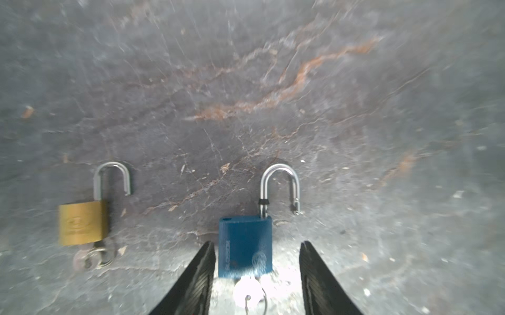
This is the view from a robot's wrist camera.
Suppose the picture is mirrored left-to-right. Is the blue padlock seen at (246, 231) then to the left or right of the gold padlock seen at (83, 218)?
=> left
Would moving the gripper leftward in the image take it from the shackle seen at (279, 166) toward the gold padlock seen at (83, 218)?
=> yes
If pixels are streamed from the bottom row upward, does the shackle seen at (279, 166) arrive after the gold padlock seen at (83, 218)?
=> yes
